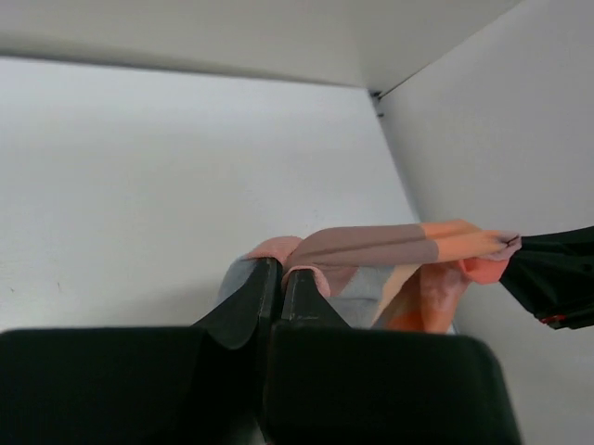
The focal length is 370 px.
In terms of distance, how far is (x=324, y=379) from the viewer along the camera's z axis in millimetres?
31

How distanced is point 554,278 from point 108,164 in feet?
1.767

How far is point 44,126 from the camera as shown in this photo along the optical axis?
1.563ft

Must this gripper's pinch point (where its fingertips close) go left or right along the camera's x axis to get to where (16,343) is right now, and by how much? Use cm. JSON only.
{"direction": "left", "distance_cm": 2.0}

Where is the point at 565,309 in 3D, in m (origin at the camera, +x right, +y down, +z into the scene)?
(0.225, 0.070, 0.302)

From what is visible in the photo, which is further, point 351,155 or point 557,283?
point 351,155

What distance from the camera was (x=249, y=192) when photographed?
2.062 feet

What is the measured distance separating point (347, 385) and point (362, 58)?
2.703 feet

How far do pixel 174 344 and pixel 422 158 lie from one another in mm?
950

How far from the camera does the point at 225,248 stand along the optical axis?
0.572 metres

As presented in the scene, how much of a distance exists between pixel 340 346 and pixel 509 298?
91.3 centimetres

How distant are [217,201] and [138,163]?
0.422 ft

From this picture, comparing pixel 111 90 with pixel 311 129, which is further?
pixel 311 129

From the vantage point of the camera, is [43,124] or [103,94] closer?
[43,124]

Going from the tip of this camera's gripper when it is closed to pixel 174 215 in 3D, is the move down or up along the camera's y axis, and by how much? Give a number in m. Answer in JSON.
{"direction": "up", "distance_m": 0.032}

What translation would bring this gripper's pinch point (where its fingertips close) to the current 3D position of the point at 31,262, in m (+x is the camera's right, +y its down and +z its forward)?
(-0.310, 0.027, 0.279)

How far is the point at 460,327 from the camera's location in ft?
2.966

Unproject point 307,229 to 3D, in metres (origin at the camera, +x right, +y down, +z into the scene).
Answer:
(0.020, 0.007, 0.680)

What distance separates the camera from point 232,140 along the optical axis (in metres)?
0.639

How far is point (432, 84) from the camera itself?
86.0 centimetres

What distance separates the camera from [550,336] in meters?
0.751

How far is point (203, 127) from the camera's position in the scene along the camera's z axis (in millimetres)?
614

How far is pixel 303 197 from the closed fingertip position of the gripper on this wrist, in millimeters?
551

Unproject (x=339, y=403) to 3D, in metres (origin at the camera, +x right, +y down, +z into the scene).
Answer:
(0.003, 0.015, 0.030)

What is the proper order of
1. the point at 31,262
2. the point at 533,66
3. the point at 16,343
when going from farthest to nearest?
the point at 533,66 → the point at 31,262 → the point at 16,343

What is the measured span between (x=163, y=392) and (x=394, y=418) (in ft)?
0.072

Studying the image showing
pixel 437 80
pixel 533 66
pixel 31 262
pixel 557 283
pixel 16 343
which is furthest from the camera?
pixel 437 80
